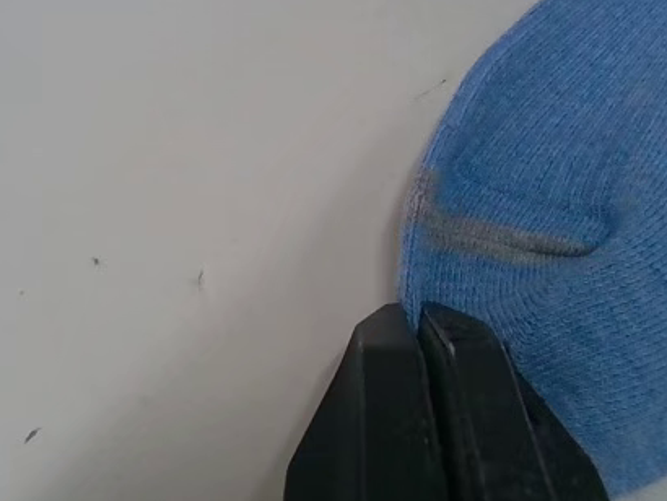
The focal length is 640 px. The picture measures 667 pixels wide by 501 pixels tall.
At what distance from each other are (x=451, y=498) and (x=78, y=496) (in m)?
0.060

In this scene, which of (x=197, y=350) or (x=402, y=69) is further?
(x=402, y=69)

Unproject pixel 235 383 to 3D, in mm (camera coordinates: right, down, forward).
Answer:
(-16, 21, 104)

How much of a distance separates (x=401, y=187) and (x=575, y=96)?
3.6 cm

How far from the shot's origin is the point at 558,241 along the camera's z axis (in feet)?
0.336

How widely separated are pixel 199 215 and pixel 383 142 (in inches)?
1.53

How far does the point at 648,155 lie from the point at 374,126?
0.167 ft

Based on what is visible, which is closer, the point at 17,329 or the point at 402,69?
the point at 17,329

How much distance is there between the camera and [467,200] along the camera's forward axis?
0.106m

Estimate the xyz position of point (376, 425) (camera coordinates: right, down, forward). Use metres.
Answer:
(0.004, 0.018, 0.065)

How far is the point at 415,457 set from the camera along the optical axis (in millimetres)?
62

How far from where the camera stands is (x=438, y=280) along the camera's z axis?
0.318ft

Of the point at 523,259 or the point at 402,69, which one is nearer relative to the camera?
the point at 523,259

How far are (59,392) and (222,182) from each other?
0.148ft

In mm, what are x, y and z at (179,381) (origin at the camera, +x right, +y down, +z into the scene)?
(-25, 21, 103)

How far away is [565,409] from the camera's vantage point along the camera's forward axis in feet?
0.293

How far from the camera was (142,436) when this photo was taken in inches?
3.91

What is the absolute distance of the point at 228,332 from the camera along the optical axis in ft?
0.352

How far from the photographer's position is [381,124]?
13.0cm

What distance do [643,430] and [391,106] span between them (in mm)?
77

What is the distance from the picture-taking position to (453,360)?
74 mm
